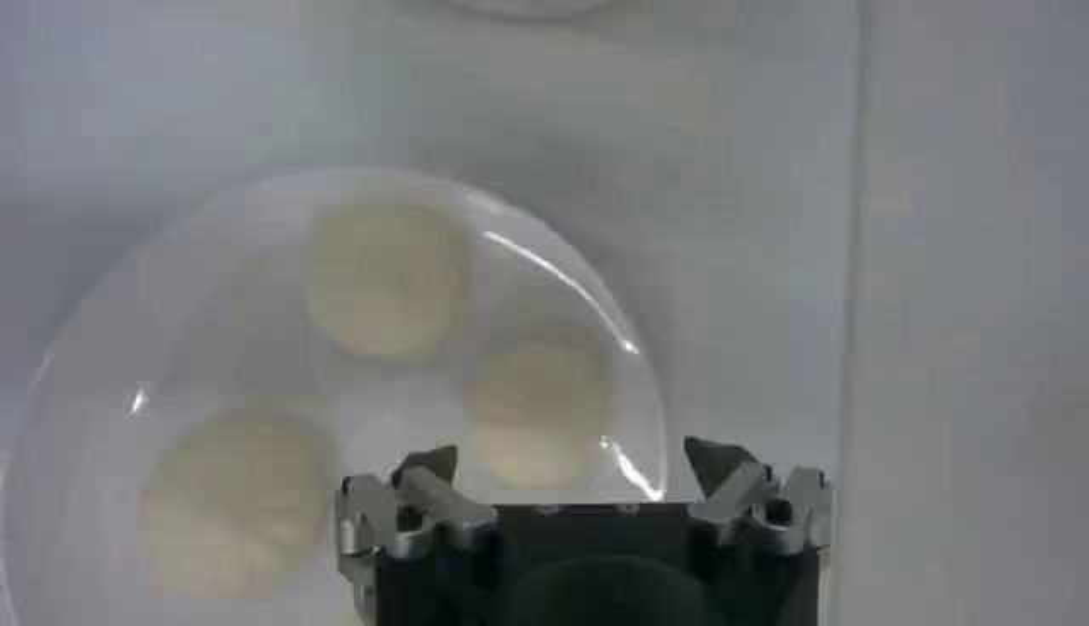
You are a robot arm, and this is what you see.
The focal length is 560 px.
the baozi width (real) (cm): 8.4
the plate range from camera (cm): 25.9
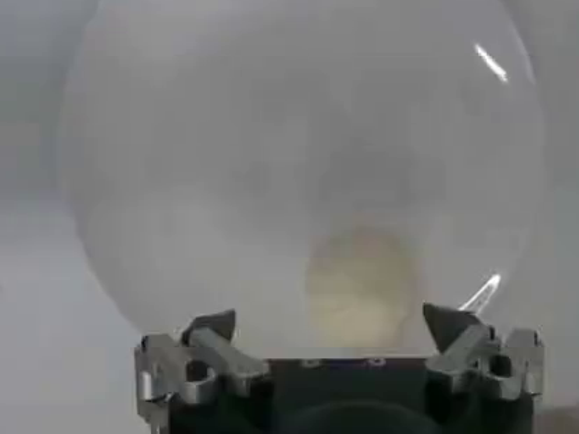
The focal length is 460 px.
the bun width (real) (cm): 8.1
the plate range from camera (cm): 29.1
